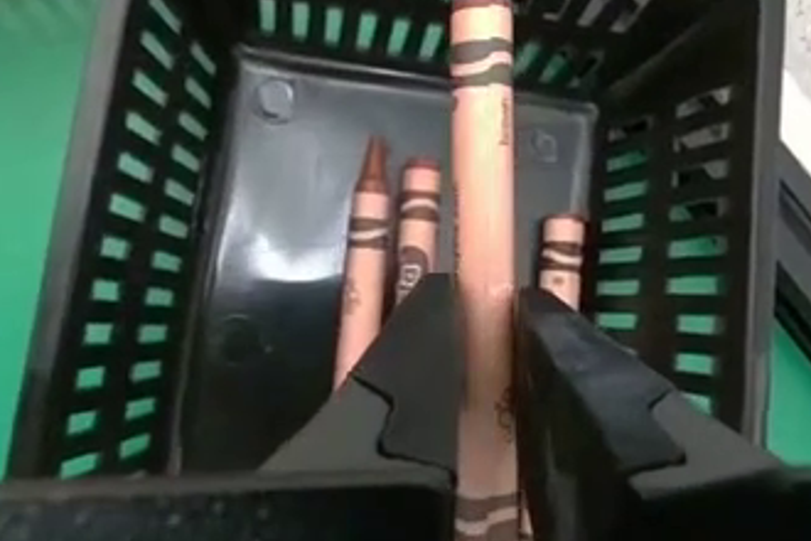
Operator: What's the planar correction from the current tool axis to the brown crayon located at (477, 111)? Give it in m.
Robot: 0.001m left, 0.027m up
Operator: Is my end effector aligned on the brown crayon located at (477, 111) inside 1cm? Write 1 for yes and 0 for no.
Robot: 0
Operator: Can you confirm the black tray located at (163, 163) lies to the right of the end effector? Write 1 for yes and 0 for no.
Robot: 0
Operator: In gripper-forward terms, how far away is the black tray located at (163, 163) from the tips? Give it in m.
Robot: approx. 0.045m
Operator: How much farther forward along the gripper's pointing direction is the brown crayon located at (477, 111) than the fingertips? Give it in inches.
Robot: approx. 0.5in
